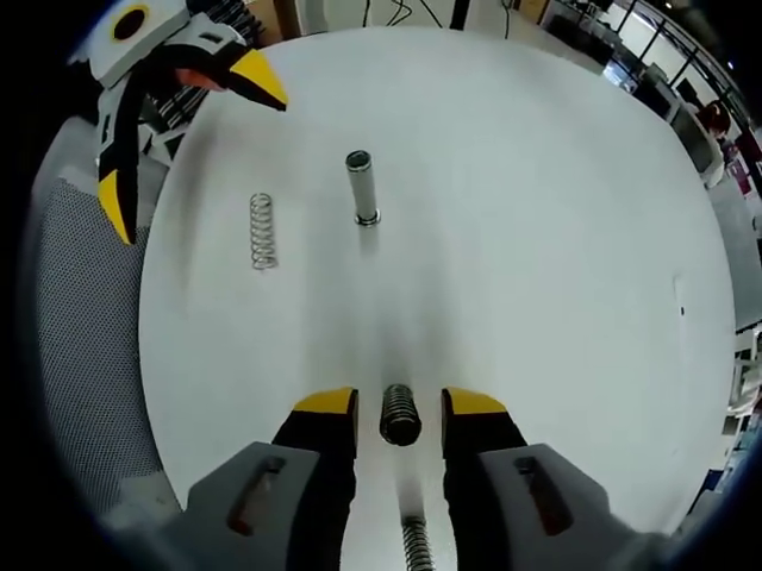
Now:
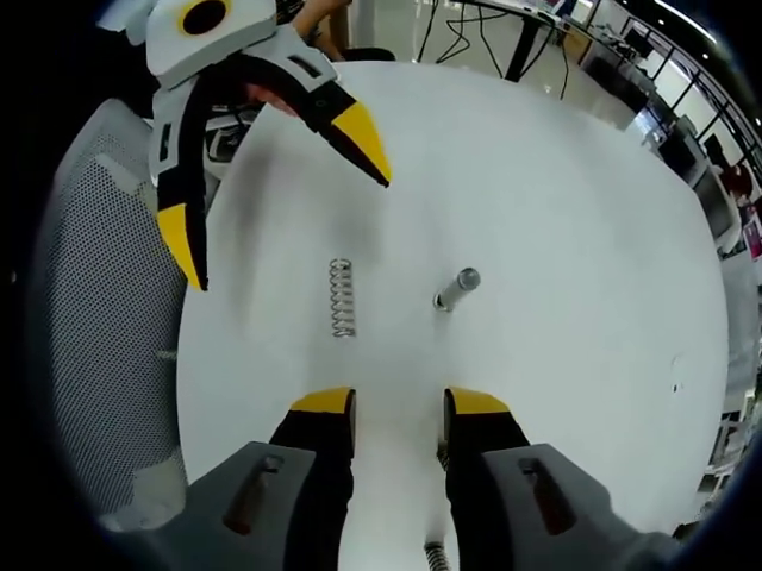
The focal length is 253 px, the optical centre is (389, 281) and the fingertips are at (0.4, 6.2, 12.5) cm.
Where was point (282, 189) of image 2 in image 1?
[223, 160]
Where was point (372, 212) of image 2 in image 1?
[296, 153]
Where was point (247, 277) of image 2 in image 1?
[190, 246]
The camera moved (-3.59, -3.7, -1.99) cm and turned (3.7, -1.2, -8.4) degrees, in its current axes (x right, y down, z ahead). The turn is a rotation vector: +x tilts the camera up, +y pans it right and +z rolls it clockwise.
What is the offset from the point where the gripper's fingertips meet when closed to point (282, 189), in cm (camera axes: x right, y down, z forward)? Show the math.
Match in image 1: (223, 160)
Lens distortion: too large to triangulate
Depth ≈ 20.0 cm
Right of the camera ≈ -9.5 cm
Down from the camera ≈ -8.2 cm
Offset = (right, down, depth) - fingertips = (-9.5, -8.2, 20.0) - (0.4, 6.2, 12.5) = (-9.9, -14.4, 7.5) cm
If I closed now, would that point be between the fingertips? no
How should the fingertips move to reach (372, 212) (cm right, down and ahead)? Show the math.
Match in image 1: (296, 153)
Lens distortion: too large to triangulate
Depth ≈ 19.4 cm
Right of the camera ≈ -1.4 cm
Down from the camera ≈ -5.5 cm
Offset = (right, down, depth) - fingertips = (-1.4, -5.5, 19.4) - (0.4, 6.2, 12.5) = (-1.8, -11.7, 6.9) cm
If I closed now, would that point be between the fingertips? no
